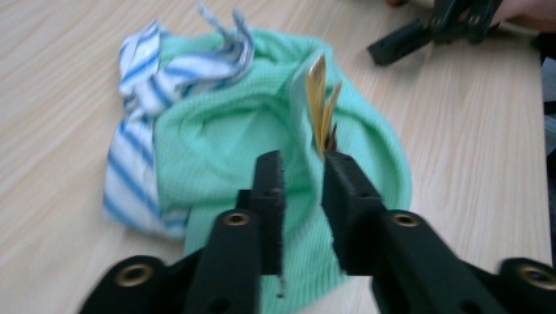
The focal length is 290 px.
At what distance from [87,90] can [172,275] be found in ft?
0.56

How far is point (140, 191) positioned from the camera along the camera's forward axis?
0.432ft

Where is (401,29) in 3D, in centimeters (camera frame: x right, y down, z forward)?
(8.9, -9.2, 20.3)

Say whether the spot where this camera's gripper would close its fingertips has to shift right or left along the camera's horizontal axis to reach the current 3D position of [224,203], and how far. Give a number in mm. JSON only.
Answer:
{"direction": "left", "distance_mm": 36}

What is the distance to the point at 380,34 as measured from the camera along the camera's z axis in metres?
0.25

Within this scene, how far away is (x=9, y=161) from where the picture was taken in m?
0.15

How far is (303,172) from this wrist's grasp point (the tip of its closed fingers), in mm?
49

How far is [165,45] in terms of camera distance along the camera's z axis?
18.5 cm

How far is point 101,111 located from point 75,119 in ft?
0.05

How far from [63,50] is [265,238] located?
21.0 cm

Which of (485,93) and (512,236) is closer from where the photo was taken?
(512,236)

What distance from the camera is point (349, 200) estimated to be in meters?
0.08

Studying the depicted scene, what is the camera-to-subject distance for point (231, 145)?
0.550ft

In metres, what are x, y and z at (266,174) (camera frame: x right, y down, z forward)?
(-0.004, 0.006, 0.090)

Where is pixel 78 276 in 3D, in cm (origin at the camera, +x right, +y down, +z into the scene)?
(-9.4, 5.6, 13.3)

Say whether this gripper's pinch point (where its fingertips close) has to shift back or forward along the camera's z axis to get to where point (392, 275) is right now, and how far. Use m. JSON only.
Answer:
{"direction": "back", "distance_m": 0.047}

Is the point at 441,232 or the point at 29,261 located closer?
the point at 29,261

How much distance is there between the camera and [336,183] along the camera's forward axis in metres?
0.09

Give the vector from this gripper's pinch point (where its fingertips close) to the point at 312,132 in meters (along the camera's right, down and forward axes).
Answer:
(0.009, -0.021, 0.042)

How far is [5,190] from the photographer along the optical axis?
14.6 cm

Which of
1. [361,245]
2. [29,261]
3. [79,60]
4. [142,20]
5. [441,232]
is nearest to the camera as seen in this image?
[361,245]

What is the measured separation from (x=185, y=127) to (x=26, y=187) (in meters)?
0.09

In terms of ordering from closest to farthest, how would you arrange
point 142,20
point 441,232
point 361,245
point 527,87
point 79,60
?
point 361,245 → point 441,232 → point 79,60 → point 142,20 → point 527,87

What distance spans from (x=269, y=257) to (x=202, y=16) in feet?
0.71

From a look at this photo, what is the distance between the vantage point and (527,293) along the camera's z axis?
0.178 ft

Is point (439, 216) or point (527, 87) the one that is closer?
point (439, 216)
